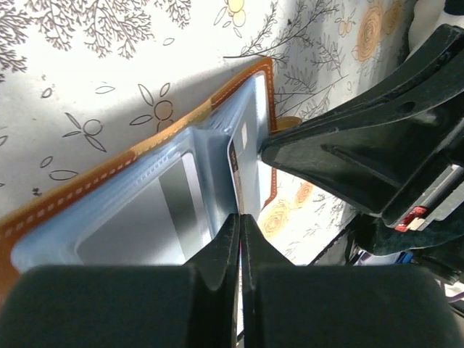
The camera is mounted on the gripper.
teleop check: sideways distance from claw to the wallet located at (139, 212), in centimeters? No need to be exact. Left 4 cm.
